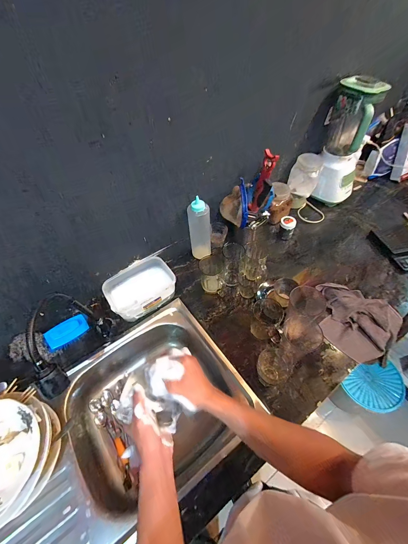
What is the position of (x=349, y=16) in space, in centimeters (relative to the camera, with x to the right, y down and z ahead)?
(42.2, -73.8, 69.2)

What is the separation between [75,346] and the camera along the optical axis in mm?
684

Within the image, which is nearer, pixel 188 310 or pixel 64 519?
pixel 64 519

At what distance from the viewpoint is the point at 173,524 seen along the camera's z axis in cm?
33.8

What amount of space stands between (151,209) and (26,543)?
0.742 metres

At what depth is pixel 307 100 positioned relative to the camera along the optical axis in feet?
2.634

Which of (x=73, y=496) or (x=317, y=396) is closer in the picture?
(x=73, y=496)

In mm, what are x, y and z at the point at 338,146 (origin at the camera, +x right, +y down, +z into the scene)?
(491, -461, 877)

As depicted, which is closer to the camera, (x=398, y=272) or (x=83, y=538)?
(x=83, y=538)

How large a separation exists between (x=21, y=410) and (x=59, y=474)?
15.7 centimetres

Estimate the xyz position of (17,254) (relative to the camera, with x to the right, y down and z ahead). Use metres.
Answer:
(-0.423, -0.039, 0.543)

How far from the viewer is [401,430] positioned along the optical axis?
1.249 meters

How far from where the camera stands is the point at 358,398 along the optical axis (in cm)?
112.9

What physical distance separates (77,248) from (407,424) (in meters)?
1.724

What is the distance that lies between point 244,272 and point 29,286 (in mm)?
596

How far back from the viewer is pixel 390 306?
70.9cm

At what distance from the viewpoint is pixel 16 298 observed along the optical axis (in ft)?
1.961

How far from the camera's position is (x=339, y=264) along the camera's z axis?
80.2 centimetres

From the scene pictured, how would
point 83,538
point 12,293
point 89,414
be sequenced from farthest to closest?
1. point 89,414
2. point 12,293
3. point 83,538

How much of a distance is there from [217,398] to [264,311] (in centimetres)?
31.7

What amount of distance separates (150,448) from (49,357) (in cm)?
43.5

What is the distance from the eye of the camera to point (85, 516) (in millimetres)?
469

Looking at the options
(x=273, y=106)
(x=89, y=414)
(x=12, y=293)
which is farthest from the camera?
(x=273, y=106)
